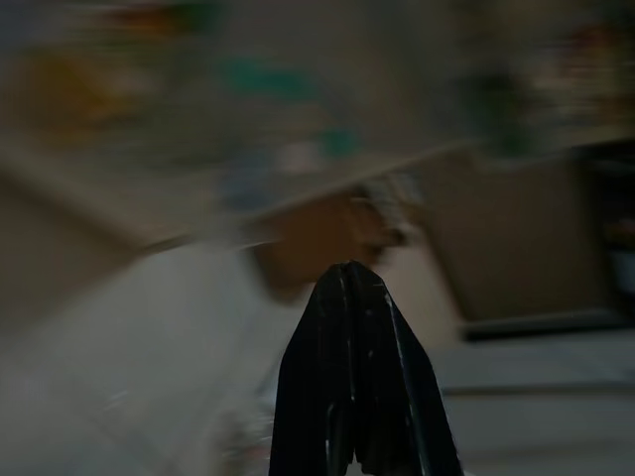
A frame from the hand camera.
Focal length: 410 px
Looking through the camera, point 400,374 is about 6.9 cm away.
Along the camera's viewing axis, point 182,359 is 85.8 cm out.
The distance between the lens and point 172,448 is 80.5 cm.
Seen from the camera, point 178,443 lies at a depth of 81.4 cm.
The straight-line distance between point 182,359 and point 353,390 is 87.8 cm.
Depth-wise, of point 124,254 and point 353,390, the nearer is point 353,390.
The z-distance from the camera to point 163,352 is 83.7 cm.
